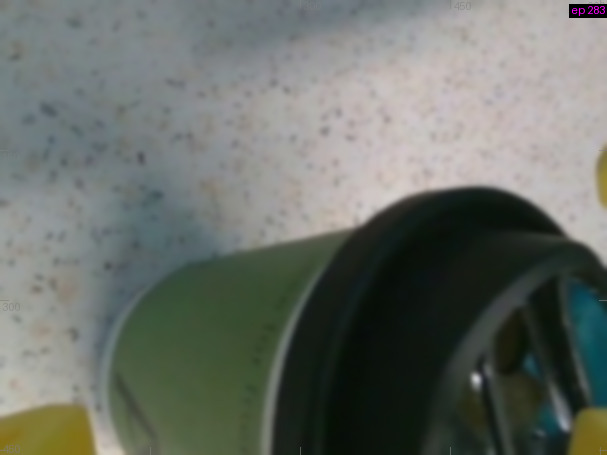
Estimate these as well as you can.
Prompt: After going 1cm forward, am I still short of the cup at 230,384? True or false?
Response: True

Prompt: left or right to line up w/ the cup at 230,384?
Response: left

